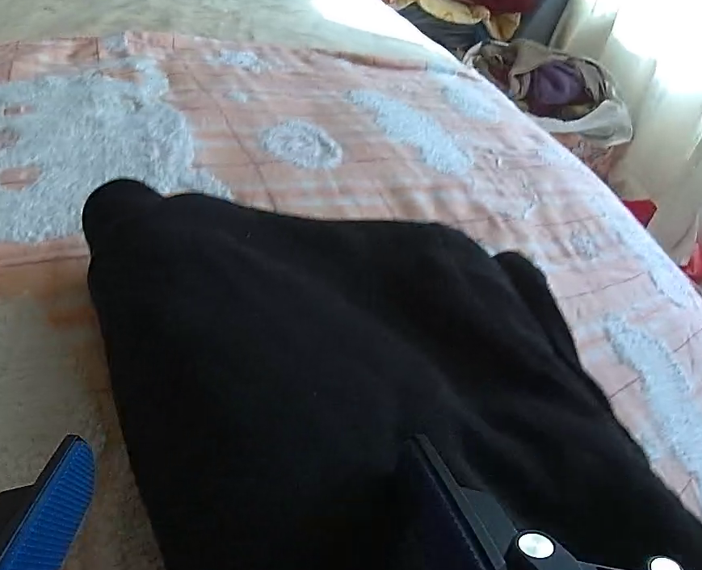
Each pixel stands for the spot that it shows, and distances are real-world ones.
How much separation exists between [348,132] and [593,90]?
1294 mm

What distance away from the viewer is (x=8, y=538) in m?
0.061

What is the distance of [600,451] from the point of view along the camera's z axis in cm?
14.9

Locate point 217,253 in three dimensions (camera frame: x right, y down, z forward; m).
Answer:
(-0.045, -0.011, 0.166)

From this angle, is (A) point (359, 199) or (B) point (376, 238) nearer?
(B) point (376, 238)

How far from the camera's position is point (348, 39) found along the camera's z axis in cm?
60.7

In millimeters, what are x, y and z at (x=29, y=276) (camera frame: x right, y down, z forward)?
(-143, -6, 190)

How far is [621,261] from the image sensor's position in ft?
1.316

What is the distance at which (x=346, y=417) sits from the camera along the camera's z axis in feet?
0.444

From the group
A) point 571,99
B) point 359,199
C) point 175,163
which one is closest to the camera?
point 175,163

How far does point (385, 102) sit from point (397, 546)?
427 millimetres

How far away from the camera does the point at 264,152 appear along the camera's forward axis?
1.071 feet

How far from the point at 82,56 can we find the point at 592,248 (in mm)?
472

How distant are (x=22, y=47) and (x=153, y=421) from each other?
420 millimetres

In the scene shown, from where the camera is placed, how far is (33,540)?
0.217 ft

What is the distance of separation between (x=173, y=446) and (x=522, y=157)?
45.6cm

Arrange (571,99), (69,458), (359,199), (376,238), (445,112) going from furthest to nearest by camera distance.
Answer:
(571,99) → (445,112) → (359,199) → (376,238) → (69,458)

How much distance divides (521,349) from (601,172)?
145.6 centimetres

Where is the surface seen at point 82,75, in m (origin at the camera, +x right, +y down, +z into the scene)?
(-0.206, -0.176, 0.335)

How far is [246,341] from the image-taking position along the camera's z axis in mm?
144

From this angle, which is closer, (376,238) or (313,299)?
(313,299)

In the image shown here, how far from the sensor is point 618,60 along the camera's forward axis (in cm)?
140.9

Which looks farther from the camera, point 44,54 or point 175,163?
point 44,54
